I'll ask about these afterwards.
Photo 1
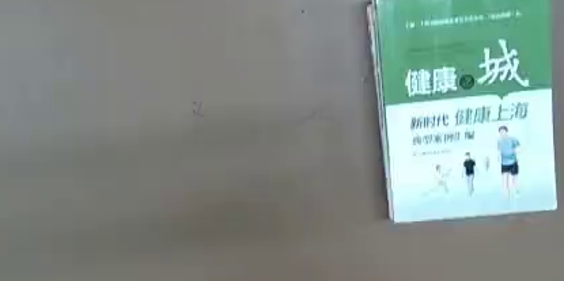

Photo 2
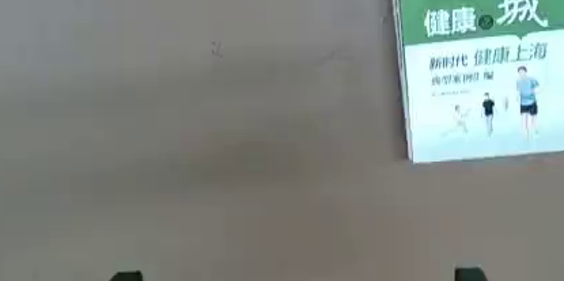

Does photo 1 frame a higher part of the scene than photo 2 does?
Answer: yes
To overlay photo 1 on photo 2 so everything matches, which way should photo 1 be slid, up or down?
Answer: up
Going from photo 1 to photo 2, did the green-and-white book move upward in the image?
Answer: yes
